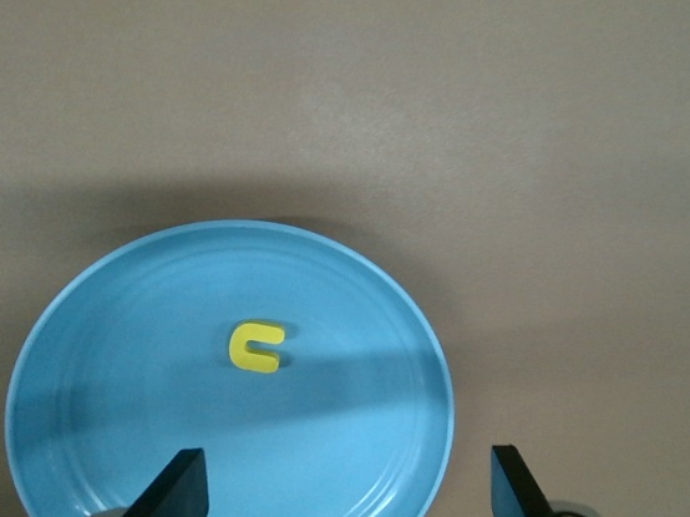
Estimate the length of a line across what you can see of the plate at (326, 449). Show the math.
True size: about 18.9 cm
Edges: (9, 397), (452, 397)
Apparent size = 452 - 9 = 443 px
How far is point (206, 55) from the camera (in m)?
0.208
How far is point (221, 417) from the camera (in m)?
0.235
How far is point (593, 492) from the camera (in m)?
0.281
